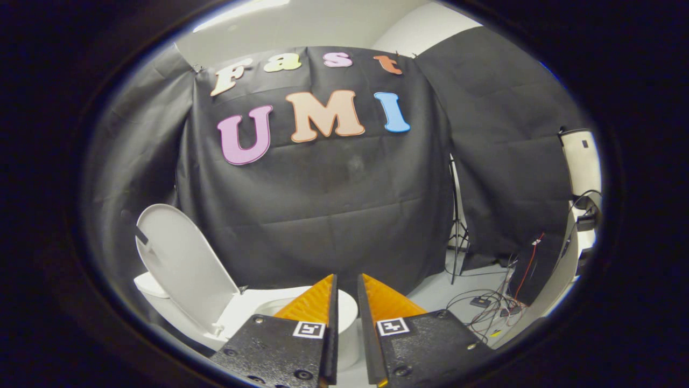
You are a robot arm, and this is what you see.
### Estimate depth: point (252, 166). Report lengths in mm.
615 mm

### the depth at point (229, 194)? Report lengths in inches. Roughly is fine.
24 in

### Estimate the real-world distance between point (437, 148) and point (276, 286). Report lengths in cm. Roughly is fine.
117 cm

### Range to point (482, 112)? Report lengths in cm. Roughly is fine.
70 cm

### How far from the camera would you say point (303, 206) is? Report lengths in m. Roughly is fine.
0.66 m

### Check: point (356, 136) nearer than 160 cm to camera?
yep

